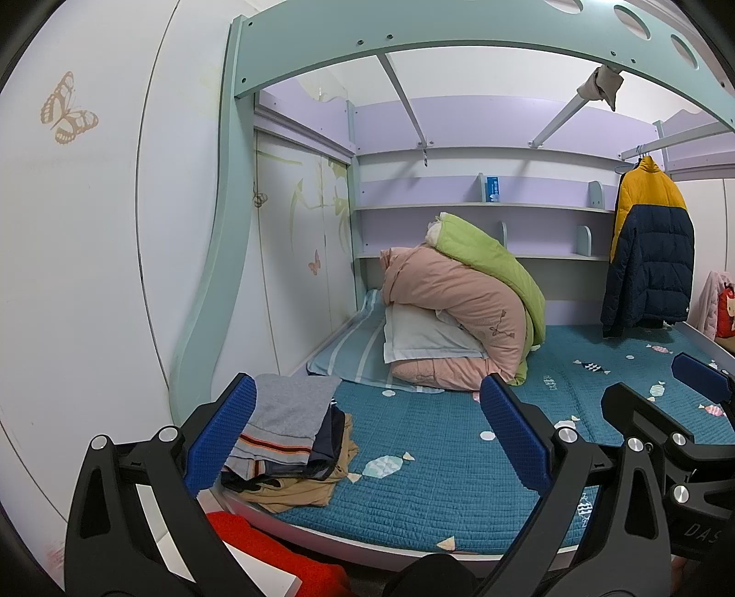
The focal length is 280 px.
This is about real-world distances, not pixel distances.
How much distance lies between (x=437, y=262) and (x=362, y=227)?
64.6 centimetres

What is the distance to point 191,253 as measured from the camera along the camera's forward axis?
51.0cm

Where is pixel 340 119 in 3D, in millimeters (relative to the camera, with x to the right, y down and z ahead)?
(-129, -840, 1142)

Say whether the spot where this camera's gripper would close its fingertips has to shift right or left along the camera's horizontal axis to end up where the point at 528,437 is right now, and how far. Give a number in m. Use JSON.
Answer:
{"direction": "right", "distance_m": 0.052}

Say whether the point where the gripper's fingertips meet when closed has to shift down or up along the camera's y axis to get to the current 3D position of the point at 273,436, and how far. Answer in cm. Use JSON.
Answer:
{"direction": "down", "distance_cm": 24.0}

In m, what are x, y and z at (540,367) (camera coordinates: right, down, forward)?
(0.653, 0.271, 0.895)

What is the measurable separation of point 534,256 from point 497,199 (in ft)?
1.01

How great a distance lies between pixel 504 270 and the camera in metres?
0.88

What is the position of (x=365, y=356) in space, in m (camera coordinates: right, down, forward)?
(-0.009, 0.213, 0.983)

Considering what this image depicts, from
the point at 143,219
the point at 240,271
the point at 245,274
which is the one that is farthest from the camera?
the point at 245,274

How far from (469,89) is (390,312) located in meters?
1.19

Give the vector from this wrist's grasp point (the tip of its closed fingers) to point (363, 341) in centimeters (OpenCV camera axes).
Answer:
(-1.6, 13.6, 92.0)

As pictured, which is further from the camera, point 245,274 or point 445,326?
point 445,326

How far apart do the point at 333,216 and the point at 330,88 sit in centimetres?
64.2

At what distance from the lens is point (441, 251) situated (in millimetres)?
886

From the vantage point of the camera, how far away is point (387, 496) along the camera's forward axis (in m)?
0.48

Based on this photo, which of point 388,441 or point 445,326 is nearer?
point 388,441

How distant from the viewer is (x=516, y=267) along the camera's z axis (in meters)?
0.94

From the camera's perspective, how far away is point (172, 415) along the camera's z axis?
1.439 feet

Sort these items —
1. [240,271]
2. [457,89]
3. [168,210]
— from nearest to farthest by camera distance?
[168,210], [240,271], [457,89]

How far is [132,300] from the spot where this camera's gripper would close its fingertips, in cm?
48.6

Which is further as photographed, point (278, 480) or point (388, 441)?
point (388, 441)

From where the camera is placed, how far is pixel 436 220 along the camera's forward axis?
3.163 feet

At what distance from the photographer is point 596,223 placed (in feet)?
3.26

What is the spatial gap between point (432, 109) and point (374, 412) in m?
1.37

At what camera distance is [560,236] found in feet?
3.61

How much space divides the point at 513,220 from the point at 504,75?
802 mm
